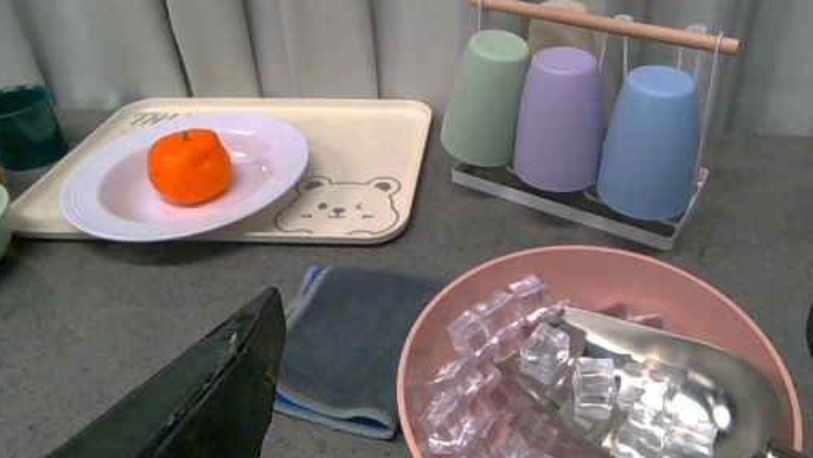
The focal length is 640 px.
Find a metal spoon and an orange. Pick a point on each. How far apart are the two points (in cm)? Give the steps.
Metal spoon: pixel (727, 389), depth ~ 31.2 cm
Orange: pixel (189, 160), depth ~ 59.0 cm
Gap across the image ~ 40.8 cm
Depth gap = 59.0 - 31.2 = 27.8 cm
Straight-line distance = sqrt(gap across the image**2 + depth gap**2) = sqrt(40.8**2 + 27.8**2) = 49.4 cm
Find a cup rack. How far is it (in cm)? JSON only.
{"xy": [581, 208], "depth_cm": 59.5}
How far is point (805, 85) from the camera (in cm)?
72.9
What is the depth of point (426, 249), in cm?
57.0
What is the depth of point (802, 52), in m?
0.716
